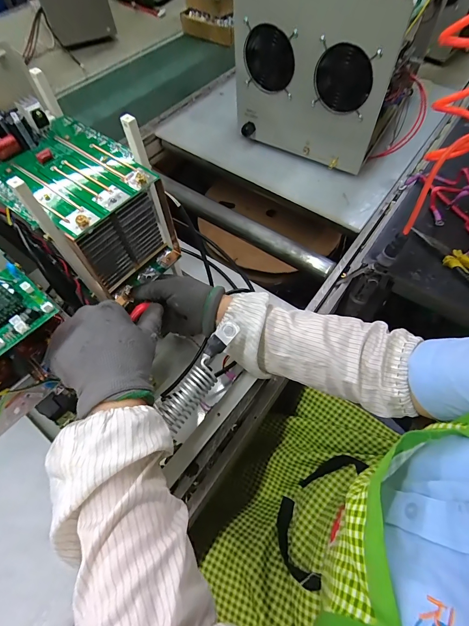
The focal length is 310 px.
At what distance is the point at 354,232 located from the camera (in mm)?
668

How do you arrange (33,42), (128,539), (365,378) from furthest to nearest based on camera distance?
(33,42)
(365,378)
(128,539)

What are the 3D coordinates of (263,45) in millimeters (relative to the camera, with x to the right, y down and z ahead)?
(60, -522, 621)

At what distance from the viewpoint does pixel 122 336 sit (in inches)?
12.21

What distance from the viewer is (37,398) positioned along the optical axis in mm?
338

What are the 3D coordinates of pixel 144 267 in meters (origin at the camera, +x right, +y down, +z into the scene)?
(-0.127, -0.064, 0.462)

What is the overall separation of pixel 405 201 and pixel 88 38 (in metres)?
1.165

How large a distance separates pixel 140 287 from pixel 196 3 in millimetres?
1225

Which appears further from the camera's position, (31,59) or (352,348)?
(31,59)

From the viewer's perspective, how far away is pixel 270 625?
16.18 inches

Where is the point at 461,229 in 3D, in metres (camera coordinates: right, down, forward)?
(0.466, -0.170, 0.617)

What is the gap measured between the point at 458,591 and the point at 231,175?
797mm

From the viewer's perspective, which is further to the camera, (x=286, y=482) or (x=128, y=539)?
(x=286, y=482)

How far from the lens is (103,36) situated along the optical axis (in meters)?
1.118

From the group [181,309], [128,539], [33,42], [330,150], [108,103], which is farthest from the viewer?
[33,42]

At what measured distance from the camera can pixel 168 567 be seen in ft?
0.737

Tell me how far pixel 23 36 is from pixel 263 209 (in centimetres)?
99.4

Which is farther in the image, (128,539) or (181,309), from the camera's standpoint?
(181,309)

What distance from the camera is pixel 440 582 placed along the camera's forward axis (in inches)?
7.39

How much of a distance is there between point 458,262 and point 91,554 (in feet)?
2.198

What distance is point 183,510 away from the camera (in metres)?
0.267

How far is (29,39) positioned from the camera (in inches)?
42.76

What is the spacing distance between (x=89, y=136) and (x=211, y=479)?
46.6 centimetres
